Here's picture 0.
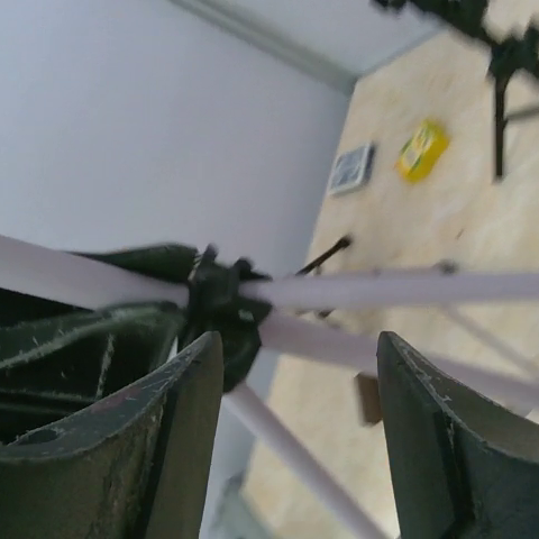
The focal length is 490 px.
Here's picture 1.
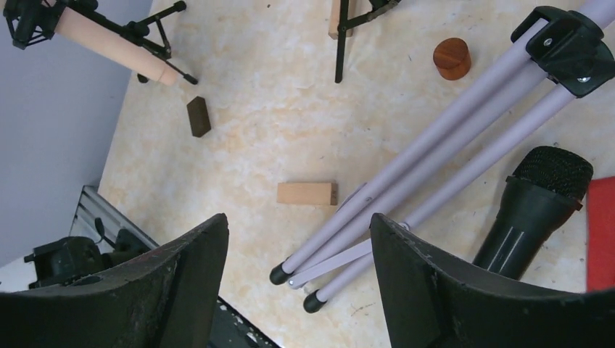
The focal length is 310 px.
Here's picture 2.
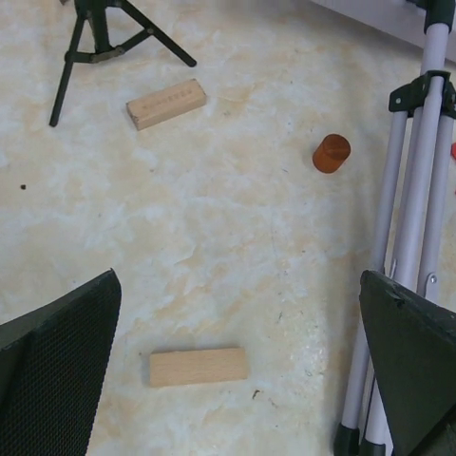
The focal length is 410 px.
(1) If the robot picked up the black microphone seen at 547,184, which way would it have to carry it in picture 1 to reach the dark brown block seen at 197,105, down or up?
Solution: up
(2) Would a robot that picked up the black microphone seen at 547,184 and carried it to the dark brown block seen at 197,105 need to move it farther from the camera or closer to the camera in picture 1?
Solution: farther
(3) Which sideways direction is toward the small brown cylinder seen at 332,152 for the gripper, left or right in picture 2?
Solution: right
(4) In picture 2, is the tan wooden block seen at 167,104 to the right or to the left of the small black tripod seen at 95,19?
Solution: right
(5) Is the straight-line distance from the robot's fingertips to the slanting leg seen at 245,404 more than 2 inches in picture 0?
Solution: yep
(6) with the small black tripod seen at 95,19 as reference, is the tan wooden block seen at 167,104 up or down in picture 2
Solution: down
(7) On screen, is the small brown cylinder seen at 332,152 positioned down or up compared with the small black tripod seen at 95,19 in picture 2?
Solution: down
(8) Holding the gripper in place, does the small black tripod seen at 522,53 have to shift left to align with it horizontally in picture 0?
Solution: yep
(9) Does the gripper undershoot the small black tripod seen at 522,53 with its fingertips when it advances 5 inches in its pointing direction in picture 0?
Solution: yep
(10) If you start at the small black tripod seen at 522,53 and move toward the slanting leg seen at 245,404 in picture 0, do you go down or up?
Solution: down
